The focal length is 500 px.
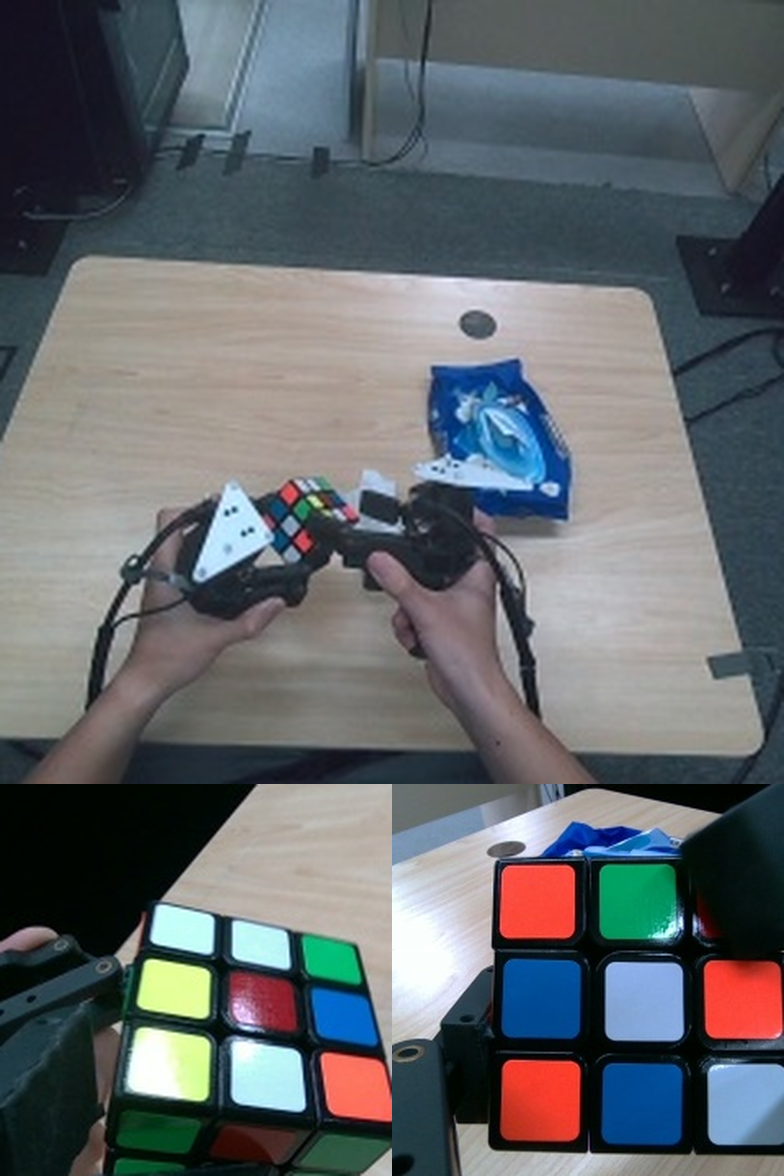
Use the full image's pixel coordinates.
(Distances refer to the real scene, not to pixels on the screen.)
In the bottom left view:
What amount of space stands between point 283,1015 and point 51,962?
87 mm

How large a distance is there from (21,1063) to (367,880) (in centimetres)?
30.0

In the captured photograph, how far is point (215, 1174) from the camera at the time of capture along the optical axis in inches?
3.92

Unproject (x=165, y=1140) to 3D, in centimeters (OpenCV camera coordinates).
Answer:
(-0.6, 3.2, 9.6)

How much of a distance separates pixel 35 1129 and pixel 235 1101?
0.122 ft

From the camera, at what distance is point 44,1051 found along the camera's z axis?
0.247ft

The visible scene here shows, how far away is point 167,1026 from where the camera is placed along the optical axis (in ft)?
0.334

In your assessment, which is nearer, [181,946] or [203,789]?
[181,946]

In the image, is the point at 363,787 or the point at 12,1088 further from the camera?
the point at 363,787

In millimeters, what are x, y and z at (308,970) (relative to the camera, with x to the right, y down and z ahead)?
(28, -2, 120)

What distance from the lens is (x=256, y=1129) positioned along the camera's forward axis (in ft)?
0.305

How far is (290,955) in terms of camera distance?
0.122 meters

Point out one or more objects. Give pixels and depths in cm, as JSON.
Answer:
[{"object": "cube", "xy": [254, 1049], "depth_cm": 10.1}]

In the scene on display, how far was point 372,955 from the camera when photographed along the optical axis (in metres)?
0.280

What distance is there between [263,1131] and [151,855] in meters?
0.970

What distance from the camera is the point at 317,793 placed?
44.8 cm

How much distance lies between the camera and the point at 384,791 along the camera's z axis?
1.248ft

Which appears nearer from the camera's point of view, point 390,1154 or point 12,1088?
point 12,1088
